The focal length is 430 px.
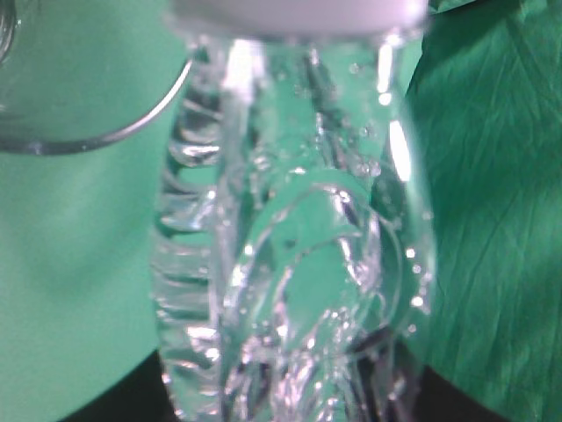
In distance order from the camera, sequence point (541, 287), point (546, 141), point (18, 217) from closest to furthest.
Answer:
point (18, 217) → point (541, 287) → point (546, 141)

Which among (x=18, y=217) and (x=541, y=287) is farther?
(x=541, y=287)

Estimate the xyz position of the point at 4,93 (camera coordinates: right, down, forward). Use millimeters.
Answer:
(-93, -34, 146)

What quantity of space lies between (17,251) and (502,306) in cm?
39.2

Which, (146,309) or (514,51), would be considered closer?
(146,309)

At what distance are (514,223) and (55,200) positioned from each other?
0.403 m

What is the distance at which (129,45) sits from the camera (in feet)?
0.614

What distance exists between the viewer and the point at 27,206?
0.154 meters

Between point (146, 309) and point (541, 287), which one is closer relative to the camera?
point (146, 309)

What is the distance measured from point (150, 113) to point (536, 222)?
1.235 feet

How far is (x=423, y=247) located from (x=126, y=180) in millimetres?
333

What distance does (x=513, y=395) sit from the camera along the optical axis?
367 millimetres

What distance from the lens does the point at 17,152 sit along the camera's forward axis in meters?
0.150

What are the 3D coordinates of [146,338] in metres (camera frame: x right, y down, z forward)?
(-0.065, 0.068, 0.207)

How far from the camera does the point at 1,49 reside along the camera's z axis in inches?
5.72

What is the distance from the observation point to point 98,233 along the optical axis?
7.07 inches

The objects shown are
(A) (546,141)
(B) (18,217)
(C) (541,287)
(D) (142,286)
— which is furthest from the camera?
(A) (546,141)

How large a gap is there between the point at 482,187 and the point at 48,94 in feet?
1.350

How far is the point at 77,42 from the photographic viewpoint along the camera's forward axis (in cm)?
16.8

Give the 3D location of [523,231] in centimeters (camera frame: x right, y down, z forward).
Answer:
(23.0, 3.4, 41.5)

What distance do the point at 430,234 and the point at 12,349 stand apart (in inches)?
15.10

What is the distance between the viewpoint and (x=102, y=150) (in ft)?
0.585

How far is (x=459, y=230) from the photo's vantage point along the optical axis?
1.434ft
